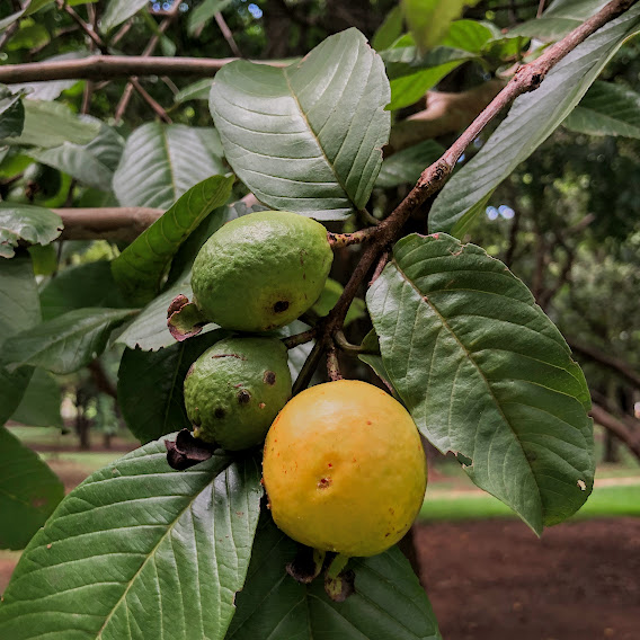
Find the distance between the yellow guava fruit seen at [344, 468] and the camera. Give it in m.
0.332
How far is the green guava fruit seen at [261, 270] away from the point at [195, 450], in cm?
7.2
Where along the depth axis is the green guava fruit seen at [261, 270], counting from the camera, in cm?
35.9
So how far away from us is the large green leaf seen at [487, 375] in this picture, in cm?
35.9
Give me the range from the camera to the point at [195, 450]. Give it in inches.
14.2
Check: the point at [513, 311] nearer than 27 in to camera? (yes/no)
Yes.
